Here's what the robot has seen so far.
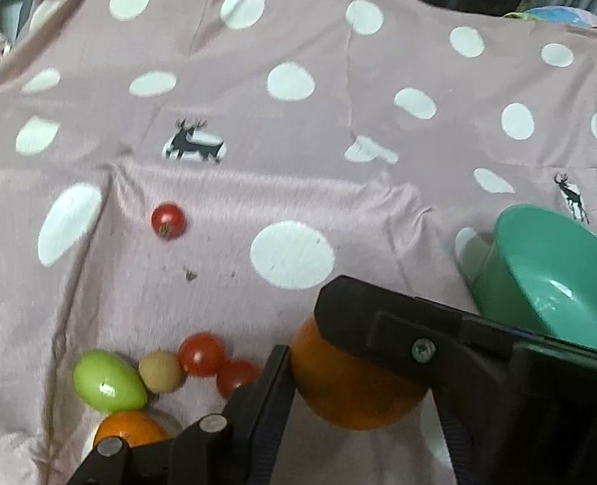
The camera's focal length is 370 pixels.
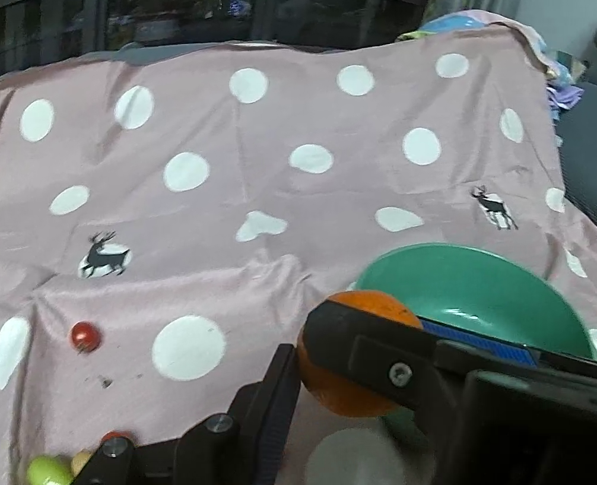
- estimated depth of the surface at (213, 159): 53.5 cm
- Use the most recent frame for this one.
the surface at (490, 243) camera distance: 48.5 cm
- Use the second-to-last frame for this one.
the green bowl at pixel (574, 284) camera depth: 29.3 cm
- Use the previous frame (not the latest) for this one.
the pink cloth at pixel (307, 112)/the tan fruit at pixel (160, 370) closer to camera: the tan fruit
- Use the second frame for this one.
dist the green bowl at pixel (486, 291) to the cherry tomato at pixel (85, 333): 38.3 cm
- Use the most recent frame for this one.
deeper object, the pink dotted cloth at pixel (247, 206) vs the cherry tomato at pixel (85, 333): the pink dotted cloth
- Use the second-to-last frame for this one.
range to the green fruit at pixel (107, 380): 16.0 cm
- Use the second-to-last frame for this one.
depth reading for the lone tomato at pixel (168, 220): 26.5 cm
